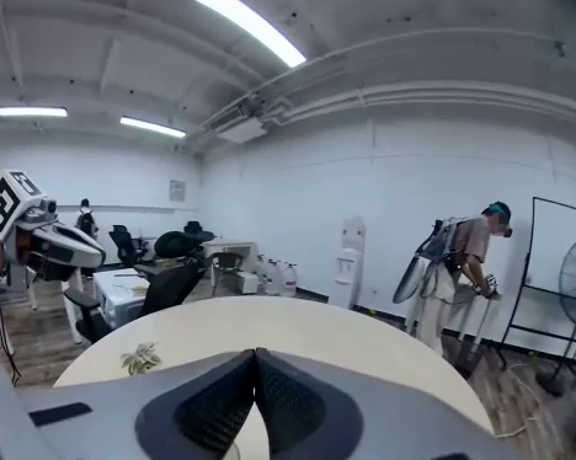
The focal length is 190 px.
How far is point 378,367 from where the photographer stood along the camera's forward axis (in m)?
0.39

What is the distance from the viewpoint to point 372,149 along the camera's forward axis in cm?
244.9

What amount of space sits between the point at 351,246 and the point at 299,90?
2.49 m

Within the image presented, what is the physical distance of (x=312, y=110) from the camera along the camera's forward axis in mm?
2457

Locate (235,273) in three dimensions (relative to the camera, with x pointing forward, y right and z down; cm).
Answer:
(279.5, -82.3, 68.6)

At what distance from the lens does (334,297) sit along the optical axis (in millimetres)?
2405

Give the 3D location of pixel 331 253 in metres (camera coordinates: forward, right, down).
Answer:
(2.723, 0.645, 0.343)

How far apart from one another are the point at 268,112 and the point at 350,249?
2.39 m

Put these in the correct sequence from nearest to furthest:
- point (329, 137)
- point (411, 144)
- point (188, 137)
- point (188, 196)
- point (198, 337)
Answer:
1. point (198, 337)
2. point (411, 144)
3. point (329, 137)
4. point (188, 137)
5. point (188, 196)

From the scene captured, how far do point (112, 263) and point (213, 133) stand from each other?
3538mm

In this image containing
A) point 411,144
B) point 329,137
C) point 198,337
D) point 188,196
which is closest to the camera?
point 198,337

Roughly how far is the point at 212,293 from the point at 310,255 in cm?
164.1

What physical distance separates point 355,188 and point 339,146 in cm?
68.5

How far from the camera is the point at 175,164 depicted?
4.14 meters

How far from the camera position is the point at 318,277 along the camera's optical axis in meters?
2.82

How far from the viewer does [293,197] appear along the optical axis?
3.13 metres

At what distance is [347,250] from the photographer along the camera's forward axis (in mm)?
2394

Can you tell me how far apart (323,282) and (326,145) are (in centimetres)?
208.0

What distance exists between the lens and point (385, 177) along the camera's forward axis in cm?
235.2

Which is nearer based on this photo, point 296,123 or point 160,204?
point 296,123

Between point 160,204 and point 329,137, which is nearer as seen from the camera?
point 329,137

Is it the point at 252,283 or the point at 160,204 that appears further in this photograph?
the point at 160,204

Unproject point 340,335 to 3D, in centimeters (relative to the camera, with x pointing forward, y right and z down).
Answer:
(54.9, 18.2, 33.7)
